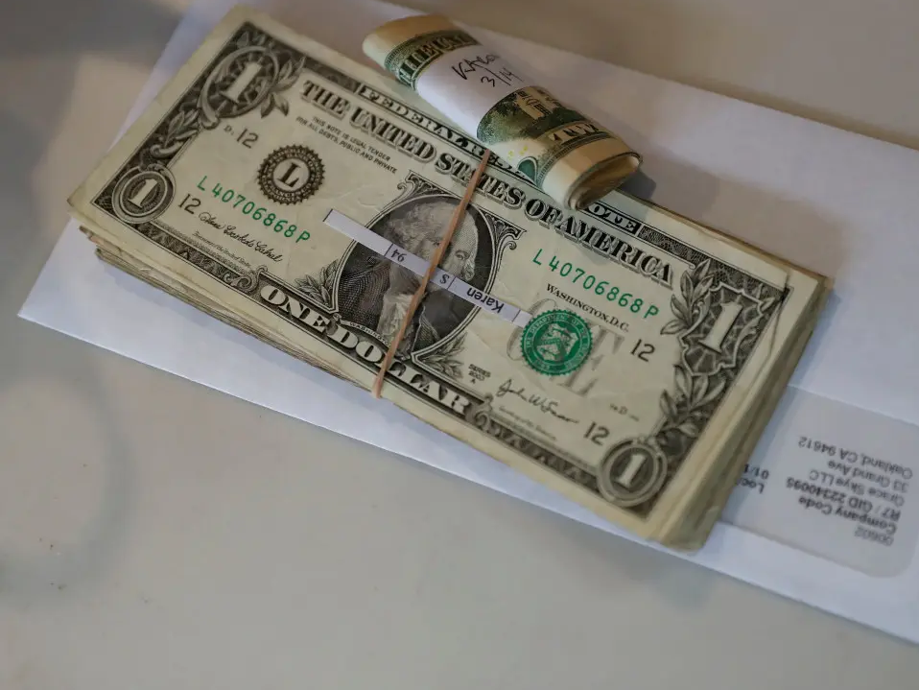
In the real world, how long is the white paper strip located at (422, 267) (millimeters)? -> about 51 mm
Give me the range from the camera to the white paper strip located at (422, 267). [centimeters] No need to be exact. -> about 25 cm
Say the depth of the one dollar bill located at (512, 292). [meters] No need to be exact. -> about 0.25 m
